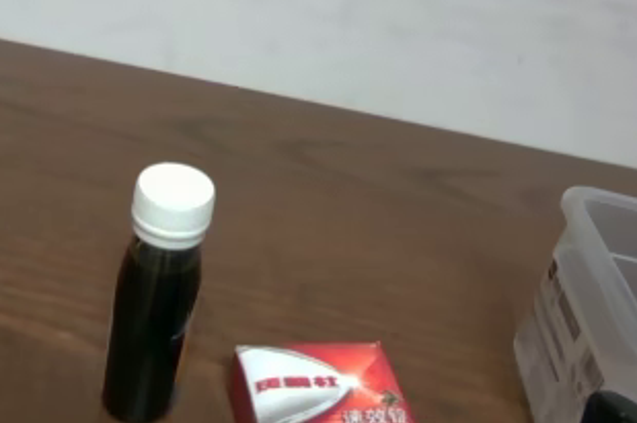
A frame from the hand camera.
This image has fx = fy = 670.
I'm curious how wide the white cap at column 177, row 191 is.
approximately 2.7 cm

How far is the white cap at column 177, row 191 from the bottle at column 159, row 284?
approximately 3.7 cm

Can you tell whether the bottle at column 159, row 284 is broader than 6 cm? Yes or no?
no

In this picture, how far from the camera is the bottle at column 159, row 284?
approximately 25.0 cm

